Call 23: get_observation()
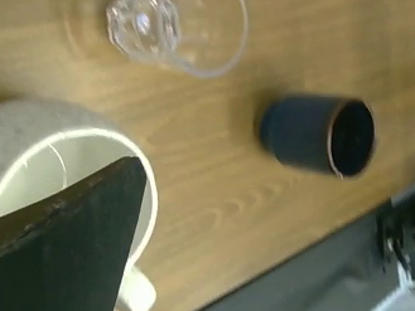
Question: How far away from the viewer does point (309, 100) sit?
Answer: From the viewpoint of this photo, point (309, 100) is 38.1 cm away.

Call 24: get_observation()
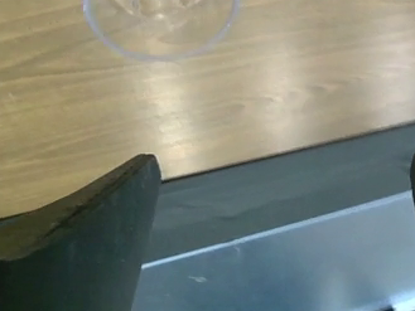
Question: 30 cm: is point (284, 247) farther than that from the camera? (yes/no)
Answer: Yes

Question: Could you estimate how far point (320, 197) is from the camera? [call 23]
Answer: The z-distance from the camera to point (320, 197) is 47.9 cm.

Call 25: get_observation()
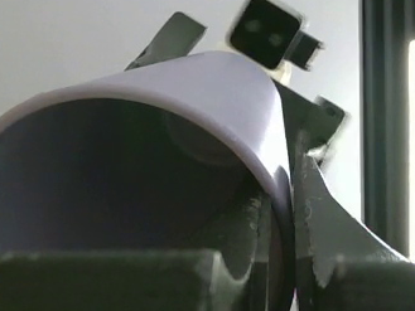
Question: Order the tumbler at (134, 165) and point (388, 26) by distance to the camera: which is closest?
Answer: Comparing the tumbler at (134, 165) and point (388, 26), the smaller distance from the camera belongs to the tumbler at (134, 165).

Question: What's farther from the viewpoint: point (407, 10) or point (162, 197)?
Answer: Of point (407, 10) and point (162, 197), the camera is farther from point (407, 10).

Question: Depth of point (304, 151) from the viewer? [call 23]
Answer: Point (304, 151) is at a depth of 37.2 cm.

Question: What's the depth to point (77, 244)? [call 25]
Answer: The image puts point (77, 244) at a depth of 16.1 cm.

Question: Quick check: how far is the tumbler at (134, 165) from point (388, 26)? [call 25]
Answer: Taking depth into account, the tumbler at (134, 165) and point (388, 26) are 287.7 cm apart.

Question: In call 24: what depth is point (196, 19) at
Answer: Point (196, 19) sits 30.0 cm from the camera.

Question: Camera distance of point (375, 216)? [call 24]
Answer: The distance from the camera to point (375, 216) is 55.4 cm.

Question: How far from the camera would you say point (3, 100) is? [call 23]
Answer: From where the picture was taken, point (3, 100) is about 28.9 cm away.

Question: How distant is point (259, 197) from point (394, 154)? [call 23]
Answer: Point (394, 154) and point (259, 197) are 22.3 cm apart.

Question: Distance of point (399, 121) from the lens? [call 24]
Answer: Along the camera's viewing axis, point (399, 121) is 42.5 cm out.

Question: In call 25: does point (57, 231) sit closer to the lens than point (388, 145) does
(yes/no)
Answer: Yes

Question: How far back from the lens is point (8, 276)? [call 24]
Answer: The estimated depth of point (8, 276) from the camera is 7.8 cm.

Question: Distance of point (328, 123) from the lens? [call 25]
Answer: The distance between the lens and point (328, 123) is 29.2 cm.

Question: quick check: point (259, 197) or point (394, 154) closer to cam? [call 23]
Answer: Checking point (259, 197) against point (394, 154), the one with less depth is point (259, 197).

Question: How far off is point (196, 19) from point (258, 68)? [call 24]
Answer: Point (258, 68) and point (196, 19) sit about 6.3 cm from each other.

